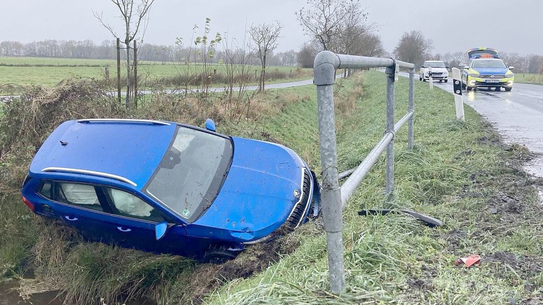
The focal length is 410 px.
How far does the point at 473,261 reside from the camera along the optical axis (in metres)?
2.46

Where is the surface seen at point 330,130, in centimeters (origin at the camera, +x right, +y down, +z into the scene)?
(25, -10, 177)

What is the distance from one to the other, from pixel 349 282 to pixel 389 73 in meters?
2.03

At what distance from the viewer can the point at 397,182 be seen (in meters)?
4.35

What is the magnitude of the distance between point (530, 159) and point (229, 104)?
742 centimetres

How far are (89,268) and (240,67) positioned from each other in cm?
650

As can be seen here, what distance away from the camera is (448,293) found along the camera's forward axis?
210 centimetres

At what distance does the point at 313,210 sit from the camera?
193 inches

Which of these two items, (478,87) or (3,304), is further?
(478,87)

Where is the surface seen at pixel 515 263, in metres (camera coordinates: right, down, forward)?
(1.44, 0.65, 2.40)

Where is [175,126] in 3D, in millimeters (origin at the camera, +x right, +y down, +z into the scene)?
(-1243, -341, 5289)

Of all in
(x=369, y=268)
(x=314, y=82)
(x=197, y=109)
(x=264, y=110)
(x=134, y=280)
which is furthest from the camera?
(x=264, y=110)

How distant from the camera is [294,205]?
4.47m

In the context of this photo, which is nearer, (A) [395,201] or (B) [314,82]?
(B) [314,82]

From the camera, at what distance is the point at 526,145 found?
5.77 m

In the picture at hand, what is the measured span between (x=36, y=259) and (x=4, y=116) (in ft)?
11.1

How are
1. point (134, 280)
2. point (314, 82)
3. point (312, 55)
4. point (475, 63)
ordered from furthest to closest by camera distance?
point (312, 55) > point (475, 63) > point (134, 280) > point (314, 82)

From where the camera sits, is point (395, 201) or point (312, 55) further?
point (312, 55)

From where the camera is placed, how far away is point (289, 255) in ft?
10.8

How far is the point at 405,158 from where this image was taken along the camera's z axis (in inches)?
200

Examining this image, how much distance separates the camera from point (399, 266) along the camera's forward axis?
7.86 ft

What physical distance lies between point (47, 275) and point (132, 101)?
499 cm

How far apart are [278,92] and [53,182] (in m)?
13.1
